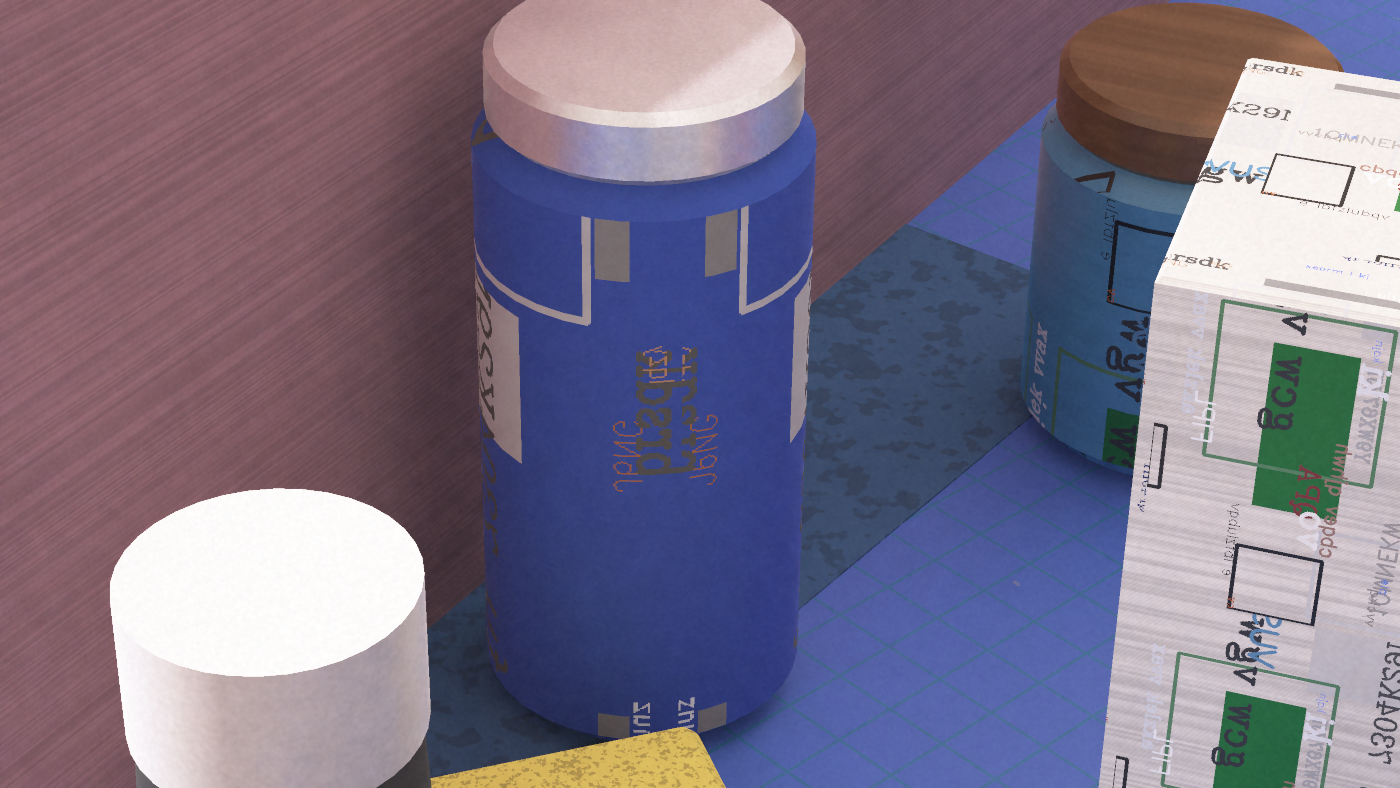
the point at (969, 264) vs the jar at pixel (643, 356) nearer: jar at pixel (643, 356)
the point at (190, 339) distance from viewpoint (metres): 0.556
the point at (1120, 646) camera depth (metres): 0.422
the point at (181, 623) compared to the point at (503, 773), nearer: point at (181, 623)
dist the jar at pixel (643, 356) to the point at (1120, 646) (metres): 0.170
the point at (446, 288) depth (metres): 0.625
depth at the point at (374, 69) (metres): 0.579
